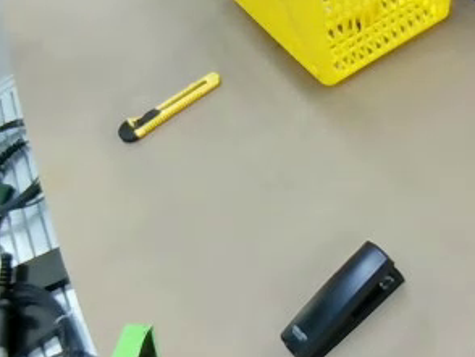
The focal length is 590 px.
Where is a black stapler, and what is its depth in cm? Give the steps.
Pixel: (369, 277)
Opposite edges: (292, 354), (388, 258)
Size in the image = sqrt((388 - 292)^2 + (354 - 258)^2) = 136 px
Actual size: about 11.3 cm
Distance = focal length * actual size / size in the image = 590 * 11.3 / 136 = 49.0 cm
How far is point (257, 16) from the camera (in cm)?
73.1
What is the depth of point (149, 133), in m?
0.704
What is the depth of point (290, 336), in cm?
47.0
